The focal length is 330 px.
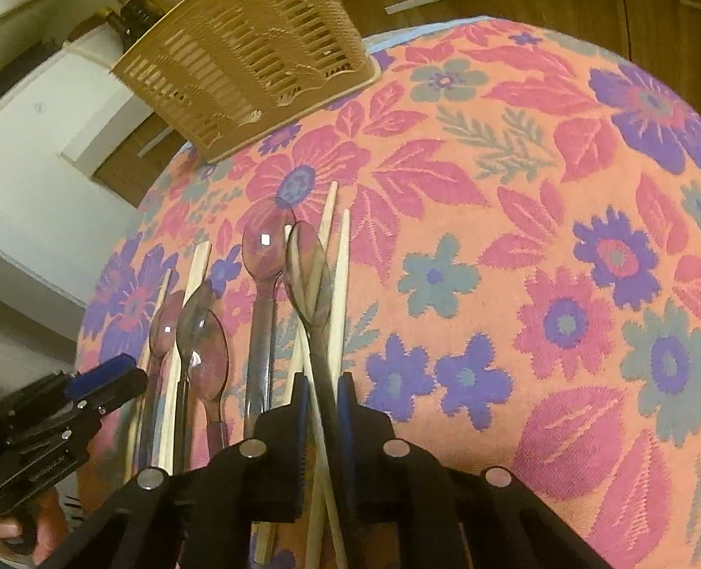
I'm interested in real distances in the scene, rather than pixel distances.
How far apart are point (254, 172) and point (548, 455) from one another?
0.257 metres

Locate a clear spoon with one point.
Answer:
[306,274]

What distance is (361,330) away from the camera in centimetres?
13.9

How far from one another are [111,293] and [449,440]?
0.336 m

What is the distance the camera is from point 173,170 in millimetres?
345

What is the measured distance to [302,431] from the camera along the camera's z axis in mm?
87

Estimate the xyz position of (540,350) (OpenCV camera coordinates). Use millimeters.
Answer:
(69, 22, 104)

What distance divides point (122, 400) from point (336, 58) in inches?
11.42

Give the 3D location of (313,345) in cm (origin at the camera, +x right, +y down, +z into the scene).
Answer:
(-1.6, 2.7, 14.3)

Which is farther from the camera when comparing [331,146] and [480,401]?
[331,146]

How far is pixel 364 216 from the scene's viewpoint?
169 millimetres

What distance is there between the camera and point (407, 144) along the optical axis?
0.599 feet

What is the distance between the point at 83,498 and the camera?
0.170 meters

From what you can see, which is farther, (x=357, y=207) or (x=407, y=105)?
(x=407, y=105)

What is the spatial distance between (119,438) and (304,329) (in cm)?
17.5

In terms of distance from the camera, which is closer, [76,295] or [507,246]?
[507,246]

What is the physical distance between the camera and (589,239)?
111mm

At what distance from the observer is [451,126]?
0.574 ft
